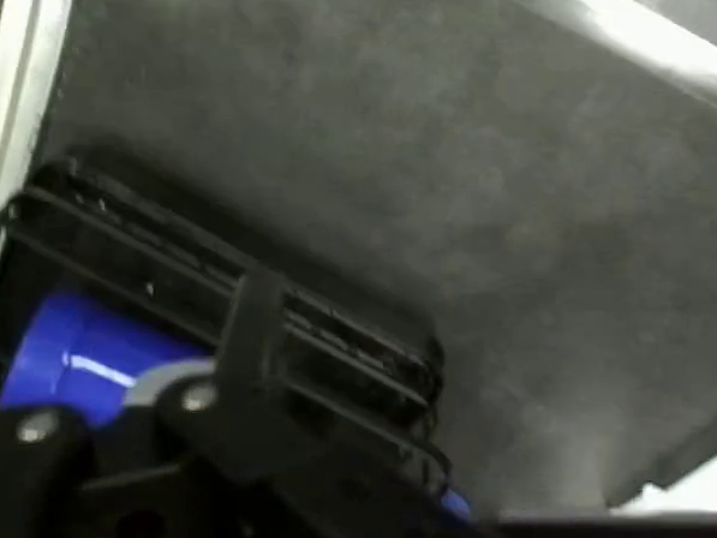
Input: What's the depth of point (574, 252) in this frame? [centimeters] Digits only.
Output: 52.6
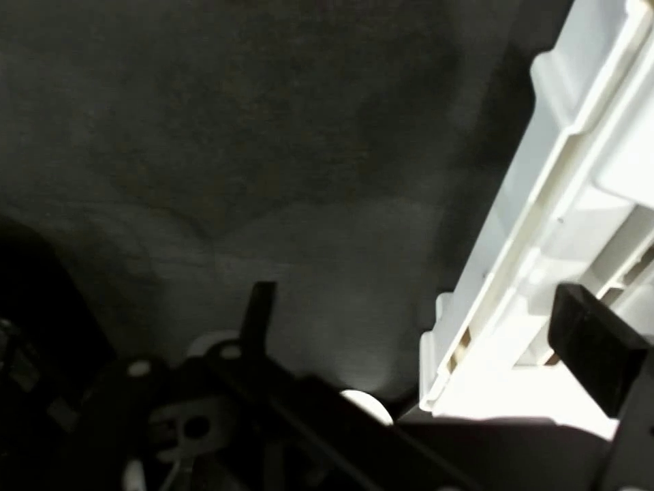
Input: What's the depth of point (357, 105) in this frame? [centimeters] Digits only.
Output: 17.3
